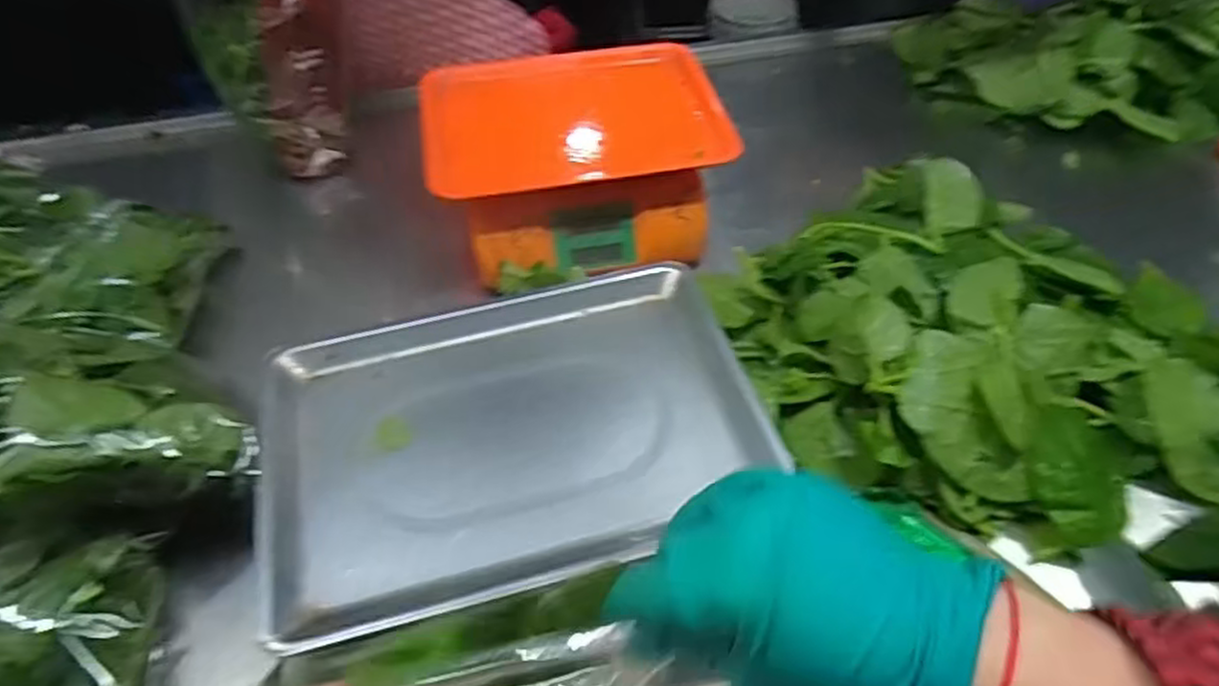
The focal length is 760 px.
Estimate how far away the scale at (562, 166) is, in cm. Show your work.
Edge pixels: (420, 148), (744, 148)
Physical size: about 33.2 cm
Size in pixels = 744 - 420 = 324 px
Distance = focal length * physical size / size in pixels = 760 * 33.2 / 324 = 77.9 cm
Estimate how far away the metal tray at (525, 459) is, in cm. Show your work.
Edge pixels: (255, 520), (751, 382)
Physical size: about 36.5 cm
Size in pixels = sqrt((751 - 255)^2 + (520 - 382)^2) = 515 px
Distance = focal length * physical size / size in pixels = 760 * 36.5 / 515 = 53.9 cm
